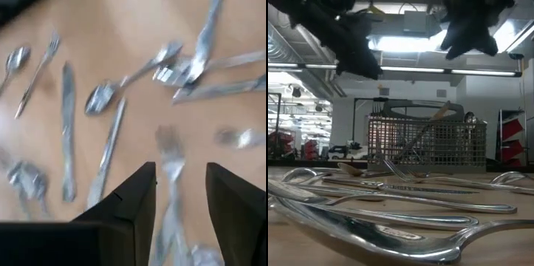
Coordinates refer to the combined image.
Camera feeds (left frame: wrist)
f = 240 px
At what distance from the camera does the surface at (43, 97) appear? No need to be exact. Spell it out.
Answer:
seventeen inches
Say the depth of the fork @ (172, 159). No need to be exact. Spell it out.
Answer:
thirteen inches
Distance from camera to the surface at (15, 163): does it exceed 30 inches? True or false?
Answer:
false
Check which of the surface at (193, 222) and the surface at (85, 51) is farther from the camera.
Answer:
the surface at (85, 51)
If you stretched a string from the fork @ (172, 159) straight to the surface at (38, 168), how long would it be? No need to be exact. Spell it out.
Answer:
nine inches
